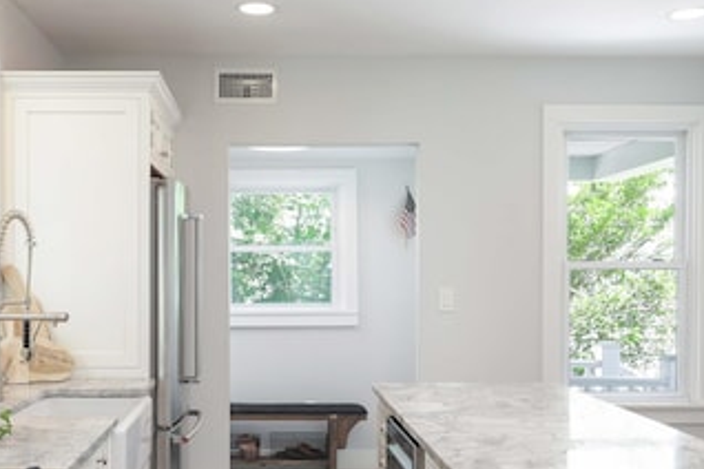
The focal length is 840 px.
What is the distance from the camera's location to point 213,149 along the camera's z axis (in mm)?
4651

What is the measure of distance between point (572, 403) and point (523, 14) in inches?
76.9

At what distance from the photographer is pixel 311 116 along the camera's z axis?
4722 mm

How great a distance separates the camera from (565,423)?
2.54 m

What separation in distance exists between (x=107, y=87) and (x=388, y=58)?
1.82 m

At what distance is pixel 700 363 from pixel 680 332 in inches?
8.4

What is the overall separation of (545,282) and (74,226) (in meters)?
2.64

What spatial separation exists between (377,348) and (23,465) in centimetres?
455

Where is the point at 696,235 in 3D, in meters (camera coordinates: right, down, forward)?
(1.91, 0.02, 4.96)

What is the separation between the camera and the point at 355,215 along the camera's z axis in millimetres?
6353

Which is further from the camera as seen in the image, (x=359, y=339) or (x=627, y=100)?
(x=359, y=339)

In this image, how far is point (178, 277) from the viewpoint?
12.1 feet

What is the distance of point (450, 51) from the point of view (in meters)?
4.71

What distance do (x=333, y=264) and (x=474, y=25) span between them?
2576 mm

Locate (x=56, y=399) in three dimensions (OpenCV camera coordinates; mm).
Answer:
(-1117, 623, 3066)

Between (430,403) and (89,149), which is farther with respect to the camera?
(89,149)

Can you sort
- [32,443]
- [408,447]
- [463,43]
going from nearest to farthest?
[32,443], [408,447], [463,43]

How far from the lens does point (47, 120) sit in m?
3.46

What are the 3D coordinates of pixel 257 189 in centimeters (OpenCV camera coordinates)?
(-72, -34, 639)

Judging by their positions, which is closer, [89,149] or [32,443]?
[32,443]

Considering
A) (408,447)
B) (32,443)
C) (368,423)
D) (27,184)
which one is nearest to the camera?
(32,443)

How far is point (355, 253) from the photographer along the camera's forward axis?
6.34m

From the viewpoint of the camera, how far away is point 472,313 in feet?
15.7
